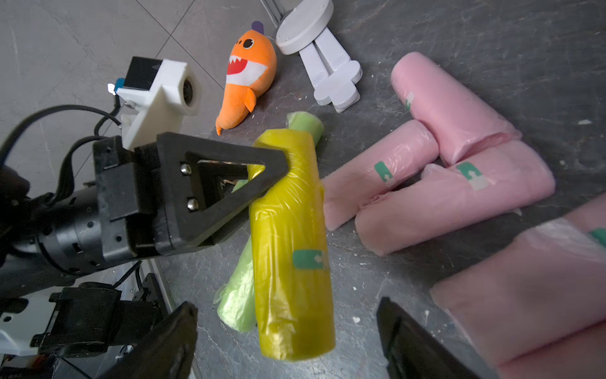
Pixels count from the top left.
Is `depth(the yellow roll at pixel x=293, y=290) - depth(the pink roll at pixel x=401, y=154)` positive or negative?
negative
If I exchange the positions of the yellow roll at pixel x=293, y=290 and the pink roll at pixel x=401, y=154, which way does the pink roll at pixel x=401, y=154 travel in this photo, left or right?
left
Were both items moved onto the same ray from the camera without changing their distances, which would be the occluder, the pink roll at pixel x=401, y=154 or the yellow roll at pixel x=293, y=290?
the yellow roll
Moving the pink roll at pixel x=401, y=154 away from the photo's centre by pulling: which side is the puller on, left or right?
right
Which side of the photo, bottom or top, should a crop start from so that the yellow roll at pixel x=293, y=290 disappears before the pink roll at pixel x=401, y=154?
bottom
